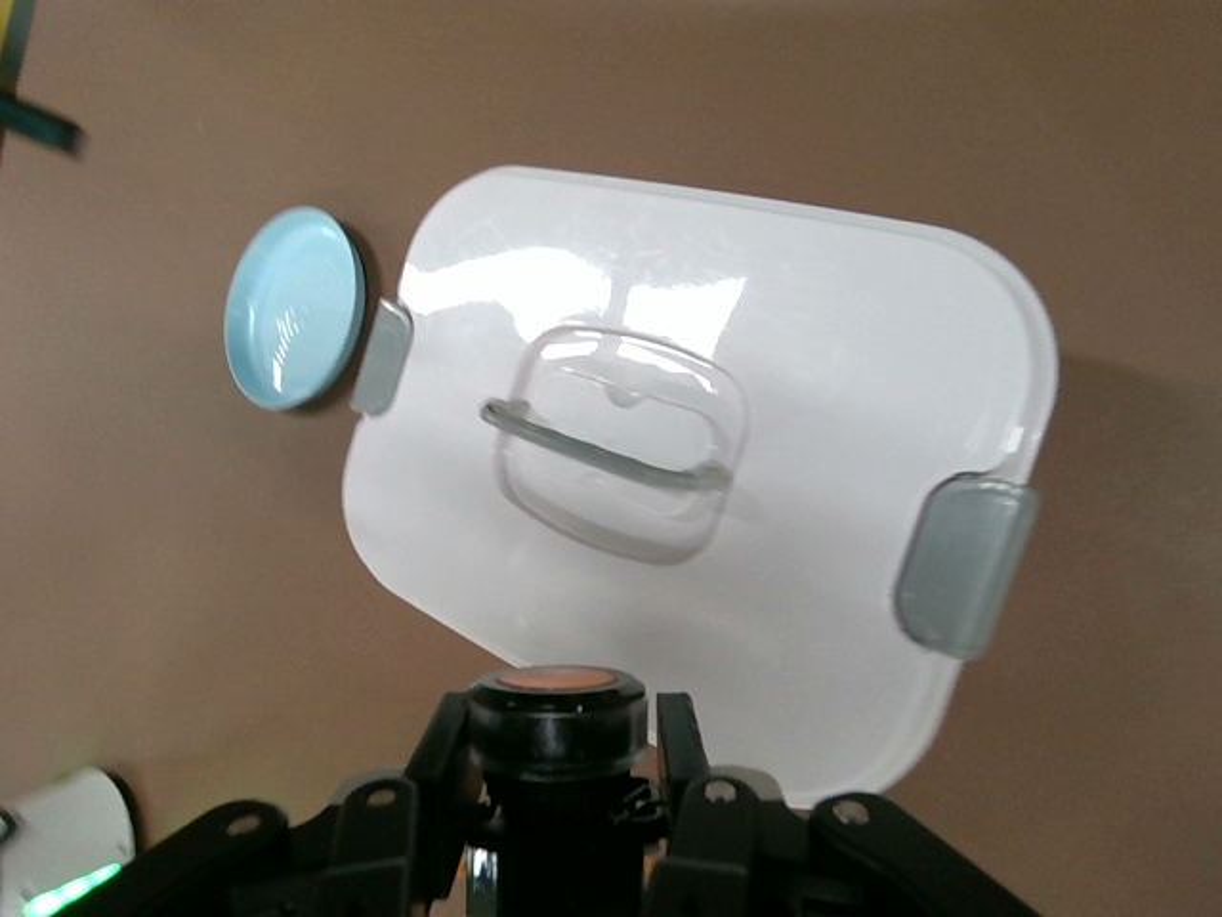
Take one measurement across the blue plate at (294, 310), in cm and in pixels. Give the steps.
Actual size ~ 18.2 cm
Opposite edges: (270, 407), (319, 210)
Size in the image = sqrt((319 - 270)**2 + (407 - 210)**2) = 203 px
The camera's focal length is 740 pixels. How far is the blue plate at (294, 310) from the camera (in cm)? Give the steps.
Distance from the camera = focal length * actual size / size in the image = 740 * 18.2 / 203 = 66.3 cm
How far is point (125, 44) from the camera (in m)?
0.902
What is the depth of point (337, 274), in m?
0.649
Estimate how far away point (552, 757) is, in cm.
12.4
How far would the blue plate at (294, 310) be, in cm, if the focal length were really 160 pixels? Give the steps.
Distance from the camera = focal length * actual size / size in the image = 160 * 18.2 / 203 = 14.3 cm
